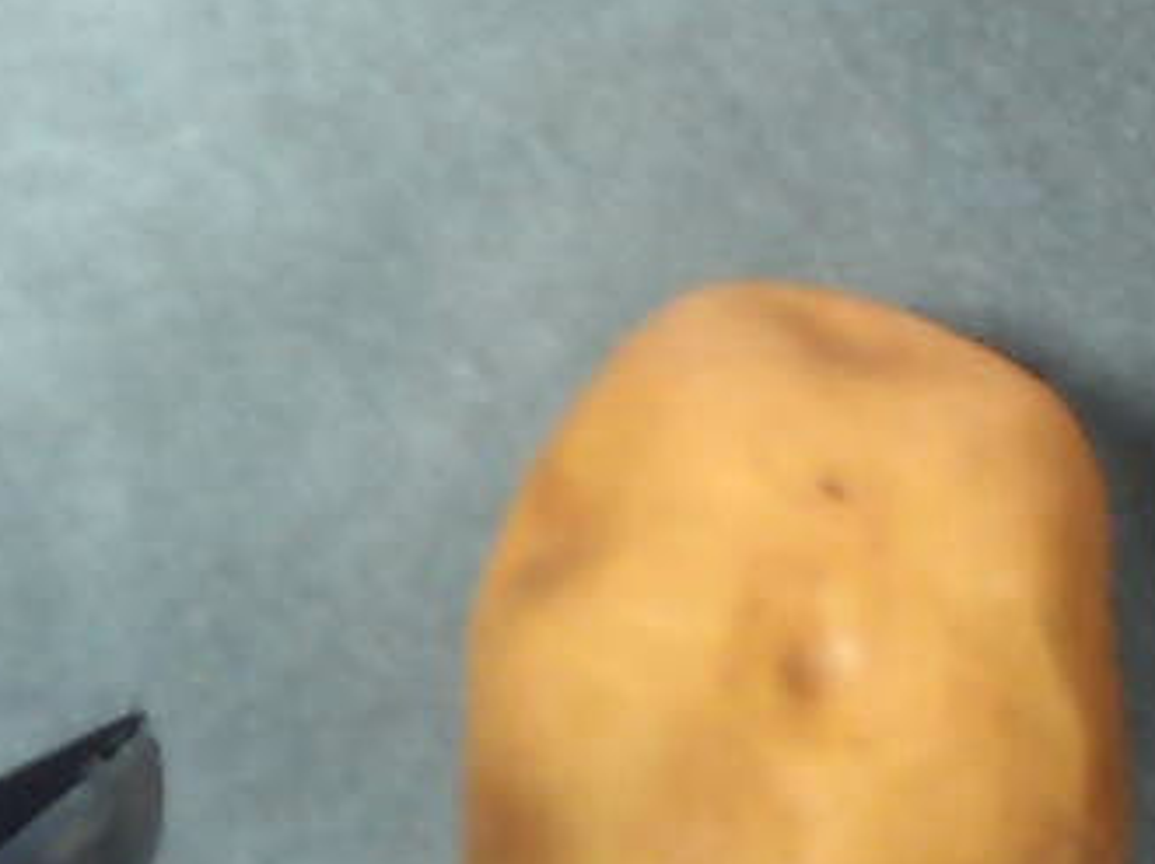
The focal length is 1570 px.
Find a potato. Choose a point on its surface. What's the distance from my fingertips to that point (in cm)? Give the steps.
Where the fingertips would meet: pixel (730, 758), depth ≈ 13.4 cm
Potato: pixel (799, 816), depth ≈ 12.6 cm
Forward = object depth − fingertip depth = 12.6 − 13.4 = -0.8 cm
Right of the fingertips ≈ 0.6 cm
Down from the fingertips ≈ 0.3 cm
Distance = √(forward² + right² + down²) = √((-0.8)² + 0.6² + 0.3²) = 1.0 cm
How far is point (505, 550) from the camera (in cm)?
15.2
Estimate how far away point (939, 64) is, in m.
0.19
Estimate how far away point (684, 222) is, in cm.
19.7
